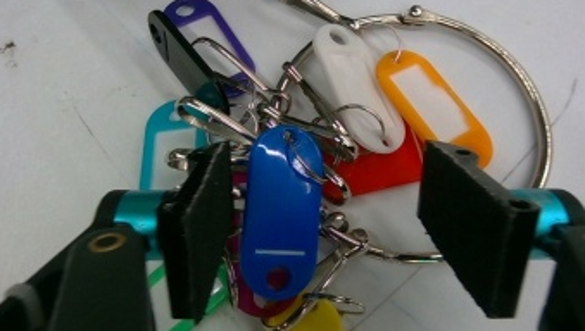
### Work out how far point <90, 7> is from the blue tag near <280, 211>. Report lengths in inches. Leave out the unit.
4.8

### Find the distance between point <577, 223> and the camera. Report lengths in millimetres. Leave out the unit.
66

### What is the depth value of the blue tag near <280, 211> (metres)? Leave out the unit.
0.099

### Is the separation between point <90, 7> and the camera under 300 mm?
Yes.

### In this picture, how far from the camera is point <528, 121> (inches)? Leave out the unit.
4.8

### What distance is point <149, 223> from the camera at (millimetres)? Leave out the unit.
69

